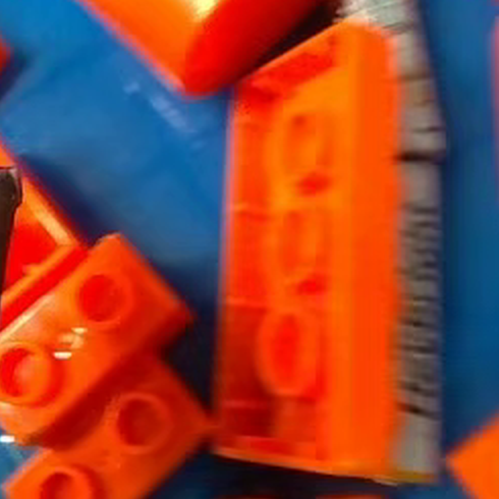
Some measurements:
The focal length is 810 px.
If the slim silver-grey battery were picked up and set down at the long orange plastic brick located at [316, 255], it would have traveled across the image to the left.
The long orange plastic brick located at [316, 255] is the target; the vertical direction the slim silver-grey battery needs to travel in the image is down.
